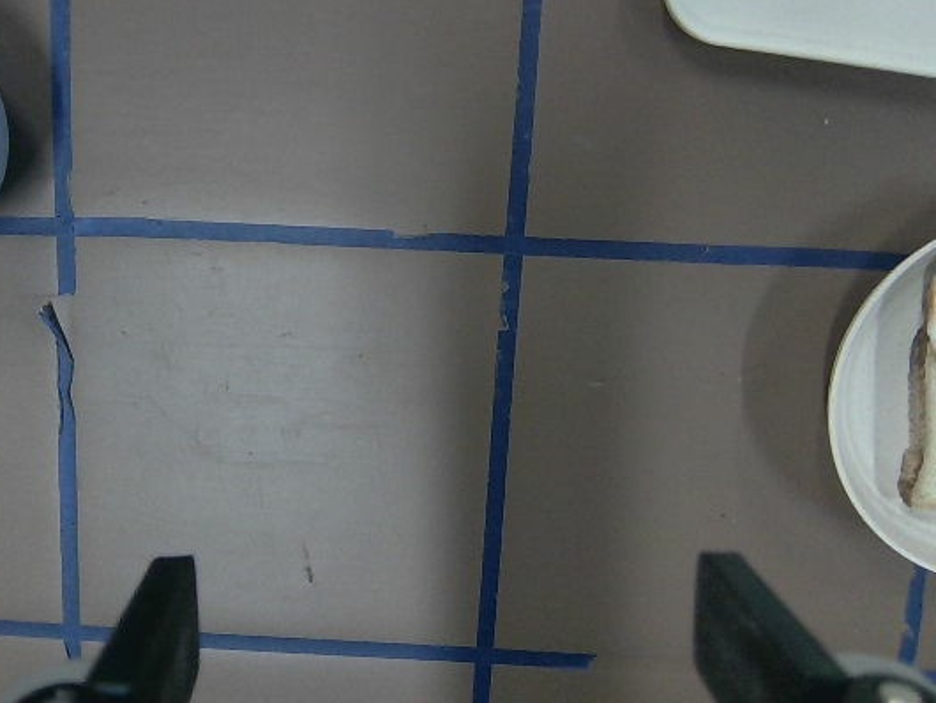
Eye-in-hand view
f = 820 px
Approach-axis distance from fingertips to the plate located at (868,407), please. Approx. 0.272 m.
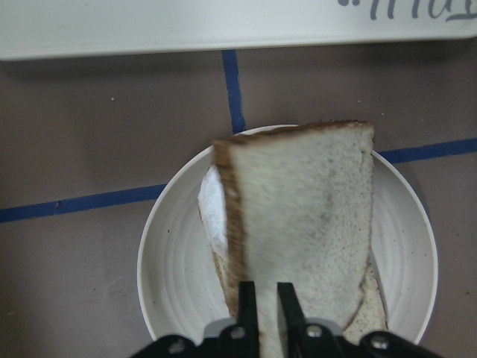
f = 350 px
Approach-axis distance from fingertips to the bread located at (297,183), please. Approx. 0.033 m.
